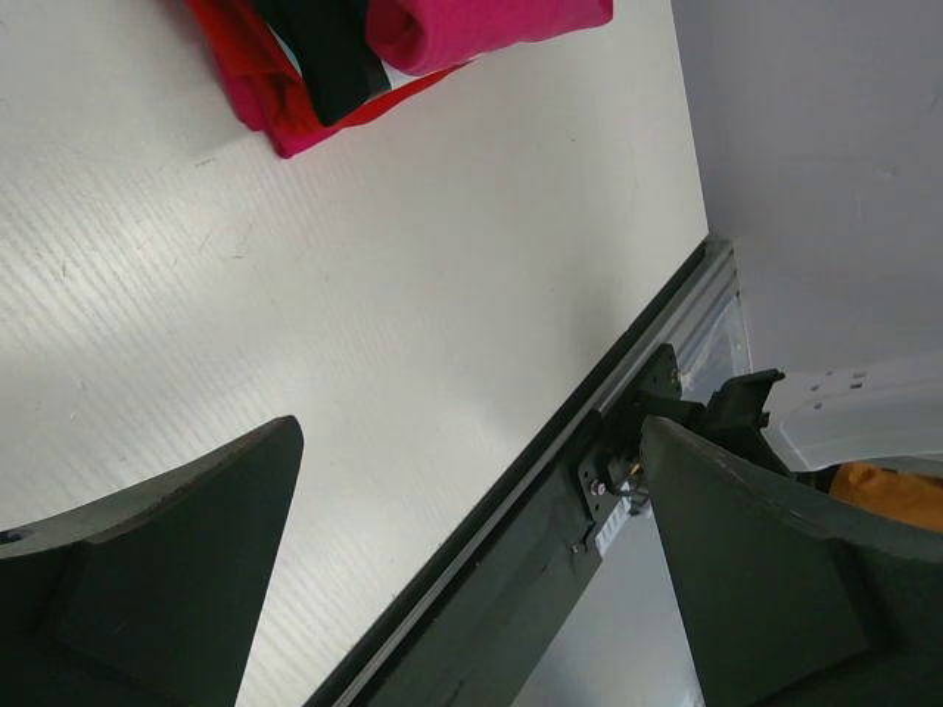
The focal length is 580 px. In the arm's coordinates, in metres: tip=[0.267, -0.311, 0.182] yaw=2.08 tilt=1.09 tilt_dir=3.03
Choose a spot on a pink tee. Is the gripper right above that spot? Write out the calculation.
Pink tee: at (486, 27)
Going straight down, the gripper lands at: (198, 380)
Error right in the picture: about 0.064 m
Error up in the picture: about 0.138 m
Picture right, in the arm's axes = (cos(yaw), sin(yaw)) = (cos(2.08), sin(2.08)) = (-0.487, 0.873)
Picture up, in the arm's axes = (-sin(yaw), cos(yaw)) = (-0.873, -0.487)
Move = error right * picture right + error up * picture up = 0.064 * (-0.487, 0.873) + 0.138 * (-0.873, -0.487) = (-0.152, -0.011) m
Target = tip + move = (0.267, -0.311) + (-0.152, -0.011) = (0.115, -0.322) m
Length of the move = sqrt((-0.152)^2 + (-0.011)^2) = 0.152 m
Lined up (within 0.02 m)? 0.152 >= 0.02, so no
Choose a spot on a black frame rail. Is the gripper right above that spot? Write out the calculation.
Black frame rail: at (590, 494)
Going straight down, the gripper lands at: (198, 380)
Error right in the picture: about 0.323 m
Error up in the picture: about -0.127 m
Picture right, in the arm's axes = (cos(yaw), sin(yaw)) = (cos(2.08), sin(2.08)) = (-0.487, 0.873)
Picture up, in the arm's axes = (-sin(yaw), cos(yaw)) = (-0.873, -0.487)
Move = error right * picture right + error up * picture up = 0.323 * (-0.487, 0.873) + (-0.127) * (-0.873, -0.487) = (-0.046, 0.344) m
Target = tip + move = (0.267, -0.311) + (-0.046, 0.344) = (0.221, 0.033) m
Length of the move = sqrt((-0.046)^2 + 0.344^2) = 0.347 m
Lined up (within 0.02 m)? 0.347 >= 0.02, so no
